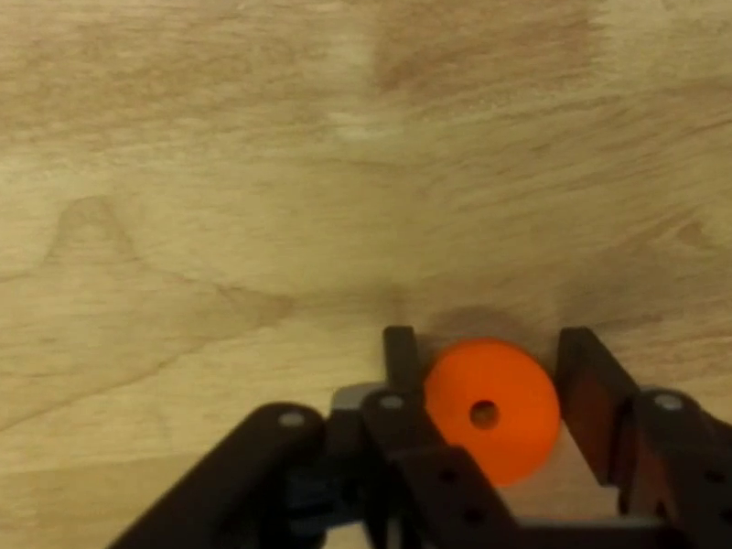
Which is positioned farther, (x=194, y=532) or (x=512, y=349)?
(x=512, y=349)

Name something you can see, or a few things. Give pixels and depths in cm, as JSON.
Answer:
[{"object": "orange disc", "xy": [516, 399], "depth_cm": 16.6}]

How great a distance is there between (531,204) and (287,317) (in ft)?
0.23

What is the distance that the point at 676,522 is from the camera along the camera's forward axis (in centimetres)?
8.9

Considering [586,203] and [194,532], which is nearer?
[194,532]

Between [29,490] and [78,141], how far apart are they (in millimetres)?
96

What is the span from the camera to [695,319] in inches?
6.79

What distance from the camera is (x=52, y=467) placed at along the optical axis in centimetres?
18.1

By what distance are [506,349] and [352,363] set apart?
0.132 ft

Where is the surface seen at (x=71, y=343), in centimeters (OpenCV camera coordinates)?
(-7.9, 1.9, 18.1)

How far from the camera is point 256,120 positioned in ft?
0.58

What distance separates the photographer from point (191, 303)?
17.9cm

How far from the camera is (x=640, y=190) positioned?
172 mm

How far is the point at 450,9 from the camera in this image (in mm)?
174

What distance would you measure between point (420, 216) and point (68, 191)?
0.09 meters

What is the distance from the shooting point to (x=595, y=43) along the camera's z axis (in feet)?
0.56

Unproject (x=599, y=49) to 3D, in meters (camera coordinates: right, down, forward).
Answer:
(0.059, -0.057, 0.172)
